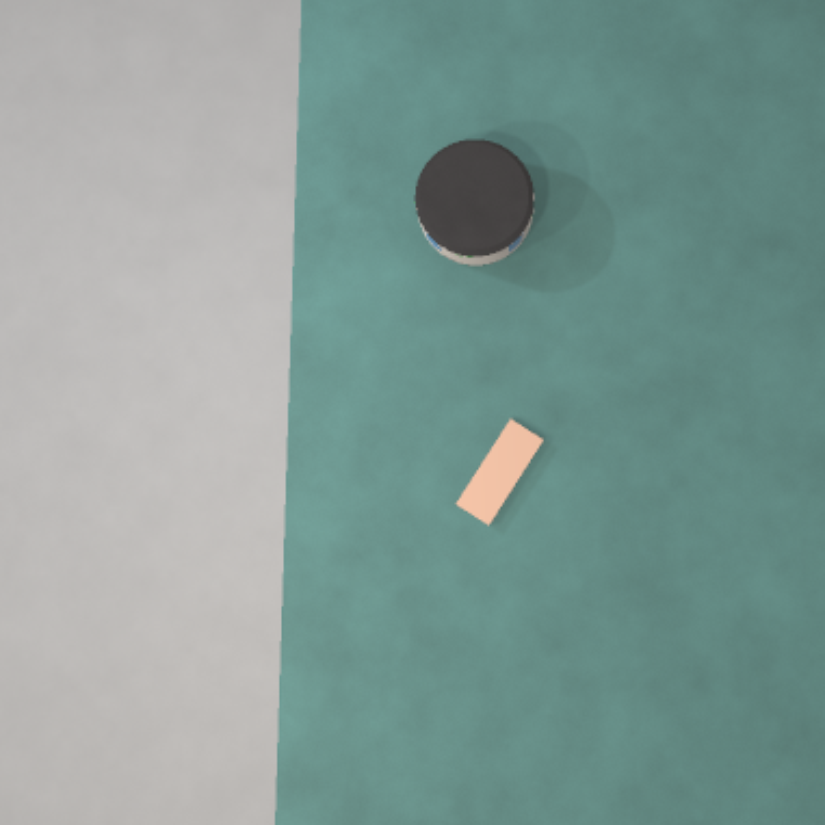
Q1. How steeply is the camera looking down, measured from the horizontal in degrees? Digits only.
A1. 83

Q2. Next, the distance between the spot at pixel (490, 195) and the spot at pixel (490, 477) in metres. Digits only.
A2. 0.200

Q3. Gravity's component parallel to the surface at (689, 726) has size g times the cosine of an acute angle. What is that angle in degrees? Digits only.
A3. 90

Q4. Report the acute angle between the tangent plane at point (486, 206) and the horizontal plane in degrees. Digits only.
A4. 0

